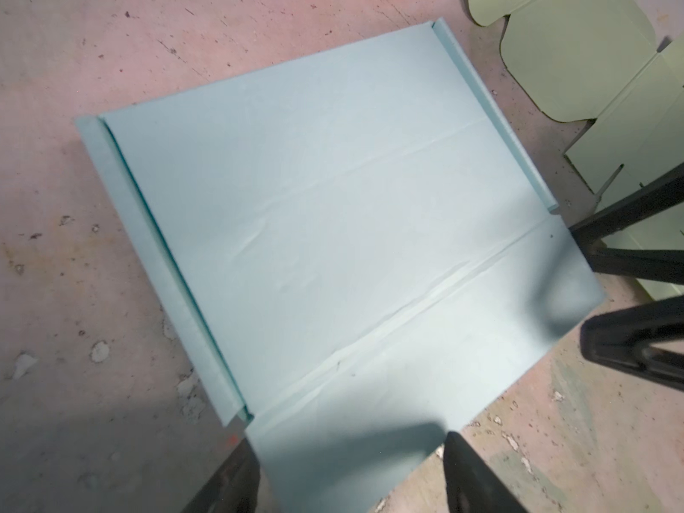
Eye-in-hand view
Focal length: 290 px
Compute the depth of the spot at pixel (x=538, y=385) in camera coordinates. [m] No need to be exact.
0.15 m, roughly.
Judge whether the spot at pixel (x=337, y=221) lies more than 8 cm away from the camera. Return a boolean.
true
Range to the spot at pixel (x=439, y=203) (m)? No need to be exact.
The spot at pixel (x=439, y=203) sits about 0.12 m away.
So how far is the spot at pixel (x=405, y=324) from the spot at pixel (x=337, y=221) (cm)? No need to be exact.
Best guess: 4 cm.
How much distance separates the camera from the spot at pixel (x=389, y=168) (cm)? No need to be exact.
12 cm.
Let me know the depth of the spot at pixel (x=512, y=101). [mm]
Close to 214 mm.
